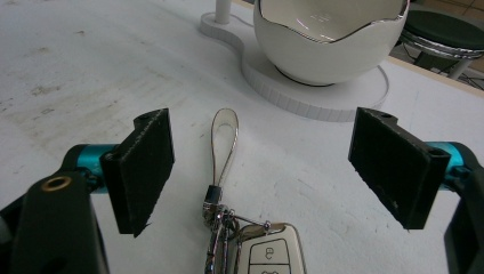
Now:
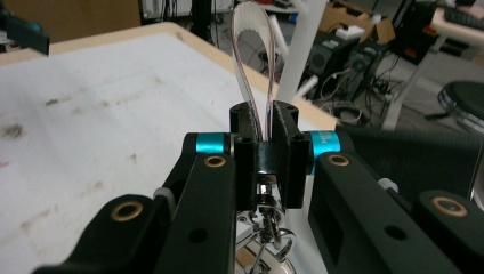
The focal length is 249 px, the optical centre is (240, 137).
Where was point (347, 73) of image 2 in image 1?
hidden
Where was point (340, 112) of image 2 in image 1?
hidden
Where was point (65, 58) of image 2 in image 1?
out of view
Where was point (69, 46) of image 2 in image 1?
out of view
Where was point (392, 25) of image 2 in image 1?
out of view
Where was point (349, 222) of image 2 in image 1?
on the gripper
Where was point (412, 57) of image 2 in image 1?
hidden
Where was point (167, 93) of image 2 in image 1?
out of view
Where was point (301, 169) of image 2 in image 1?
on the gripper
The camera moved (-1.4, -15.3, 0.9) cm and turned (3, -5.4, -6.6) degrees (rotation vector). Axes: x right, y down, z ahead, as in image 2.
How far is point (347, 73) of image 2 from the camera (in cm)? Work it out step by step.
In image 1: hidden, so can't triangulate
Depth by eye ≈ 156.4 cm
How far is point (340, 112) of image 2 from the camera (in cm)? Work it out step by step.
In image 1: hidden, so can't triangulate
Depth by eye ≈ 153.0 cm
